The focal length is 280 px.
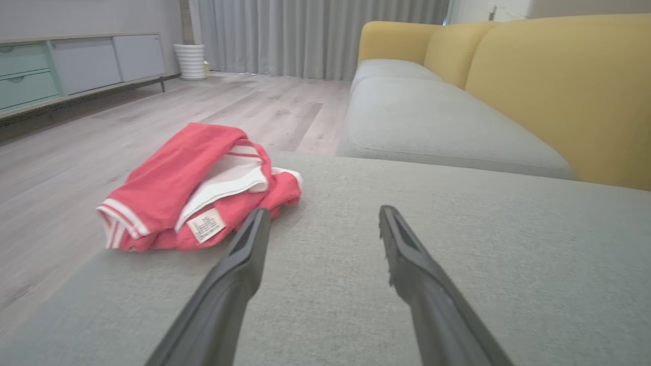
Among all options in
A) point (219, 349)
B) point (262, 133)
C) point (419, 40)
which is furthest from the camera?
point (419, 40)

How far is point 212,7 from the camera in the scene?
3516mm

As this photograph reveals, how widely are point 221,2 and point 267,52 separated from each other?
0.805m

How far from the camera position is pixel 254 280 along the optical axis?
0.083 m

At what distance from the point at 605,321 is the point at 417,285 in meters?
0.263

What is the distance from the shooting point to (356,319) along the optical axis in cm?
21.4

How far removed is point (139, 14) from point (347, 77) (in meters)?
2.348

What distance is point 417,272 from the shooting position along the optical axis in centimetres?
7.4

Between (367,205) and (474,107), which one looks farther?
(474,107)

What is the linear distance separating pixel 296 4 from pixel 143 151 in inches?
114.27

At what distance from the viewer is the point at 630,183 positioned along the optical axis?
0.569 m

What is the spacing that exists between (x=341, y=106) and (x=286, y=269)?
7.446 ft

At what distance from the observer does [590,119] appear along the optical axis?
66.1 cm

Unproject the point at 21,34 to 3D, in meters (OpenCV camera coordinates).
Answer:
(-1.940, -0.953, 1.650)

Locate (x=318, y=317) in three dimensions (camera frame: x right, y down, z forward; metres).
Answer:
(-0.005, 0.107, 0.215)

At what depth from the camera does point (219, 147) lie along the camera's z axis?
0.295 metres

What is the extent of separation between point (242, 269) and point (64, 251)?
1007 mm

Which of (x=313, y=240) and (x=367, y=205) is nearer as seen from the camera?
(x=313, y=240)

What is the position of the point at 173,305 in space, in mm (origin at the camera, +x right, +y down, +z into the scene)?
(-126, 101, 222)

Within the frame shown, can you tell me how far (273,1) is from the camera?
3.404m

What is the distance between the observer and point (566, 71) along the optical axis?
0.765 meters

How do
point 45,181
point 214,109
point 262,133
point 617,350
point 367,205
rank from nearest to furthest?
point 617,350 < point 367,205 < point 45,181 < point 262,133 < point 214,109

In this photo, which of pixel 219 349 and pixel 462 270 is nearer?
pixel 219 349
